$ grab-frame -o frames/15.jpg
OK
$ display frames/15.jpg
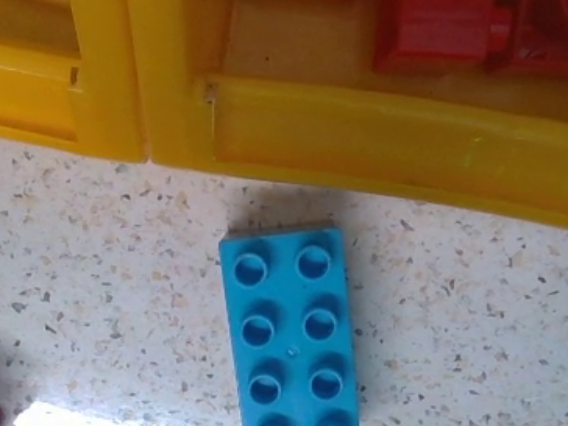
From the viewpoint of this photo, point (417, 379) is 18.0 cm away.
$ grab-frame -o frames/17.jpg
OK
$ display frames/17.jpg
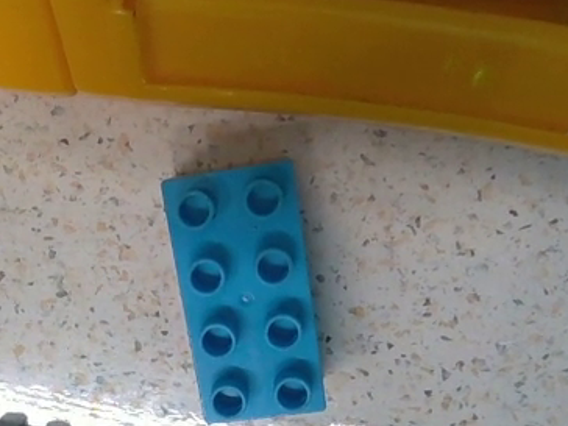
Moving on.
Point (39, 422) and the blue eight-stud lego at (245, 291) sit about 8.1 cm from each other.
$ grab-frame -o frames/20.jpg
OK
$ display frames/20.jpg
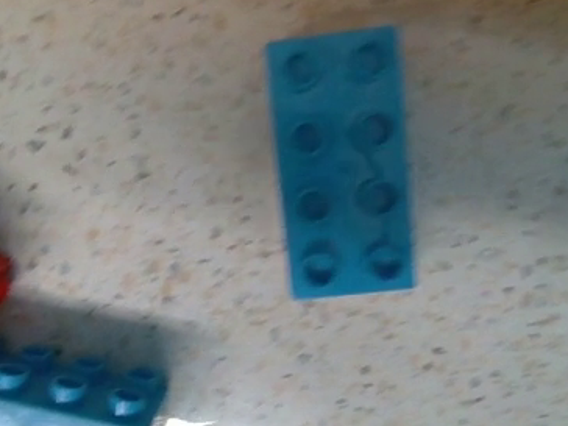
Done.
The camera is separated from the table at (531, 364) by 17.8 cm.
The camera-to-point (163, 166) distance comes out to 17.1 cm.
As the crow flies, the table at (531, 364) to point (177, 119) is 12.2 cm.
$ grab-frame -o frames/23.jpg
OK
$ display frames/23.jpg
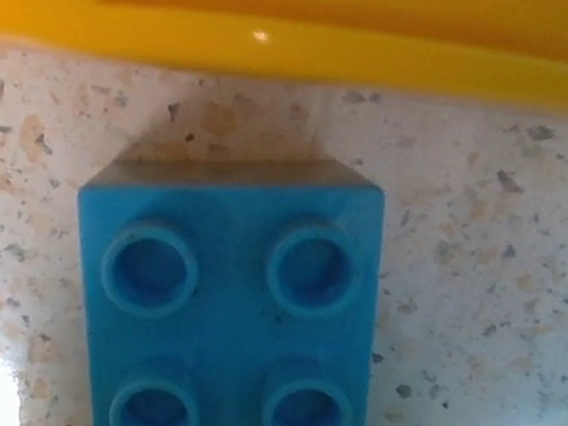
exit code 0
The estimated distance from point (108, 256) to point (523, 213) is 5.9 cm.
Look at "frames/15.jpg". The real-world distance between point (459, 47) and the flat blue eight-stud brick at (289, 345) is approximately 8.1 cm.
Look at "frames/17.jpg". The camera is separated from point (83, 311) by 16.8 cm.
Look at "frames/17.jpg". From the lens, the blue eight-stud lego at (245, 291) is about 14.8 cm away.
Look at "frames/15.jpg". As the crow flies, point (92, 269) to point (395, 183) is 9.3 cm.
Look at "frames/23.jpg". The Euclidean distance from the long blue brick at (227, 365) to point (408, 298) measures 3.4 cm.
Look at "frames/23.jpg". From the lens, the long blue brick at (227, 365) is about 6.6 cm away.
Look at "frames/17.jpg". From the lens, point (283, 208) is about 14.7 cm away.
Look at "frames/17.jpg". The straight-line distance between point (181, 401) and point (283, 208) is 6.7 cm.
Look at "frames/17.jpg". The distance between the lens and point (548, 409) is 17.3 cm.
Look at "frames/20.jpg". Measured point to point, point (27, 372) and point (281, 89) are 9.8 cm apart.
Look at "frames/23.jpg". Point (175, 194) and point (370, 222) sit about 2.0 cm from each other.
